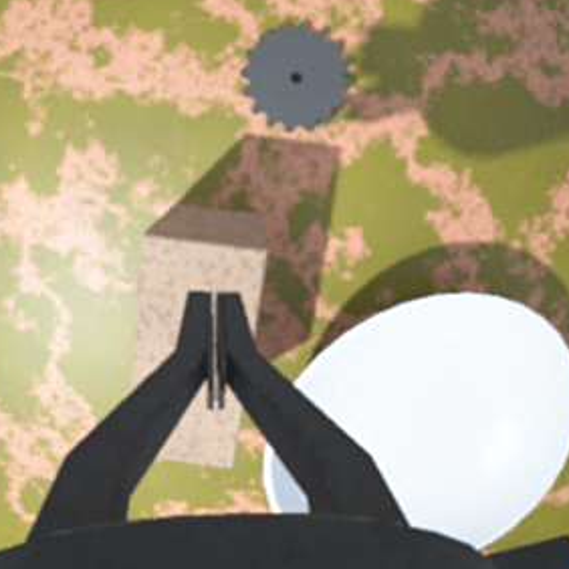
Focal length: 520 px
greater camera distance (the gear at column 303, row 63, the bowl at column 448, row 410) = the bowl
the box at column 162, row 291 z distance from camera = 17 cm
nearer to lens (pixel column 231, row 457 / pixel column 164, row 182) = pixel column 231, row 457
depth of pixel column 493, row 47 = 23 cm
